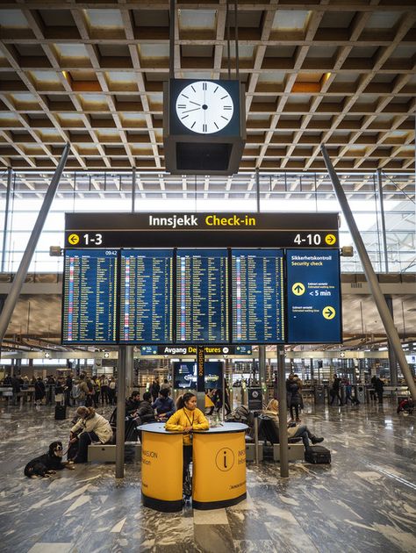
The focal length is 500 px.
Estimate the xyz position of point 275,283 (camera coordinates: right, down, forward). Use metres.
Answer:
(1.06, 0.10, 7.91)

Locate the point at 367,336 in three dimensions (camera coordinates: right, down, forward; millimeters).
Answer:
(10023, 3783, 31422)

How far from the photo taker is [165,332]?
25.1 ft

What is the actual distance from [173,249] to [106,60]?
607 cm

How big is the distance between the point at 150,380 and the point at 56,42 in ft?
88.6

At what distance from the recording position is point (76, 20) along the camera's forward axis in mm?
9891

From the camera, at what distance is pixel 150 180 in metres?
19.2

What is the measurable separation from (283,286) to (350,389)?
22123 mm

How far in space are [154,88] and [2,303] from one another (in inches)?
410

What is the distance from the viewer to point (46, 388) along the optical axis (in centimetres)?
2691

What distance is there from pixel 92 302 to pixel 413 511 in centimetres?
528

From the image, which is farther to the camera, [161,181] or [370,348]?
[370,348]

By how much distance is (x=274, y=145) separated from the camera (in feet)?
52.0

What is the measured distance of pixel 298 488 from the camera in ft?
24.1

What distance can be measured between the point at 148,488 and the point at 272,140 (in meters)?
11.7

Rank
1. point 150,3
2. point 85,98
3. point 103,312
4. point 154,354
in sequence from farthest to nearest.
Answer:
point 154,354
point 85,98
point 150,3
point 103,312

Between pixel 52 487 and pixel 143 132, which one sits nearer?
pixel 52 487

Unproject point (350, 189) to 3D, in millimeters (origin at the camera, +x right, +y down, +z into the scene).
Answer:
(5613, -3437, 19656)

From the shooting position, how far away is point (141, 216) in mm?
8141

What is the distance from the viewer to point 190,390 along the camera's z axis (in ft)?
65.6

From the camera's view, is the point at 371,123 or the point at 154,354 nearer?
the point at 371,123

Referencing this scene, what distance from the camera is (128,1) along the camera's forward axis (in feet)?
31.0

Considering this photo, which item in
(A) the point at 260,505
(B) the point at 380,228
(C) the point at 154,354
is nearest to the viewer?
(A) the point at 260,505
